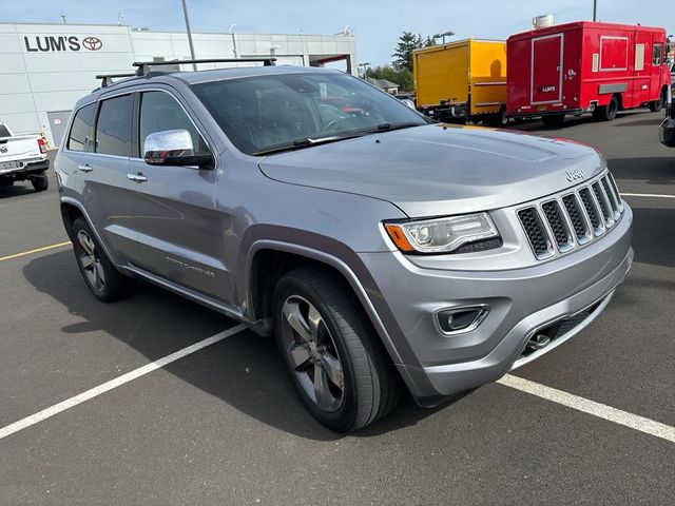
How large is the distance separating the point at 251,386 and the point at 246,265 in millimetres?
880

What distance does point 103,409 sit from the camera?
11.3 ft

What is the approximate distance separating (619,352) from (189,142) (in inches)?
111

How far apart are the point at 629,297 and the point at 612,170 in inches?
230

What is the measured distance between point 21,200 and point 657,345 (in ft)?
45.9

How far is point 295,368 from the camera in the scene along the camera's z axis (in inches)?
124

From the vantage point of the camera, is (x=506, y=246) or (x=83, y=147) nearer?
(x=506, y=246)

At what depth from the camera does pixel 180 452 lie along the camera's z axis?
2.92 meters

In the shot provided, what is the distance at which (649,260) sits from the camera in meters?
4.91

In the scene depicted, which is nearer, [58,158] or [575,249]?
[575,249]

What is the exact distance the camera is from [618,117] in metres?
20.0

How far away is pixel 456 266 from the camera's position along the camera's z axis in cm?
232

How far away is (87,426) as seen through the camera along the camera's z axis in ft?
10.7

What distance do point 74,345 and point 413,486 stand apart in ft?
10.2

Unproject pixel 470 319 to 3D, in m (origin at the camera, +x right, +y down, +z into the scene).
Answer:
(0.56, 0.28, 2.39)

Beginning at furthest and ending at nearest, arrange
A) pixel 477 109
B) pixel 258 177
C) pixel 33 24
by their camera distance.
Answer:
pixel 33 24 > pixel 477 109 > pixel 258 177

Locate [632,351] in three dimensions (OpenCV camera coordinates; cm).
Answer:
(178, 59, 344)

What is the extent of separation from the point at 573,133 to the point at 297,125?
48.0 feet

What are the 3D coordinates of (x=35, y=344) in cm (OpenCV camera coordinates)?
(-242, 73, 457)

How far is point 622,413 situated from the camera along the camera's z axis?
2.84 m

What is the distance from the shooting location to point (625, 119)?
61.4ft

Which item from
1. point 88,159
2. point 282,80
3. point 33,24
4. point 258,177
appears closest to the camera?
point 258,177

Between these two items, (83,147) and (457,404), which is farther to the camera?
(83,147)
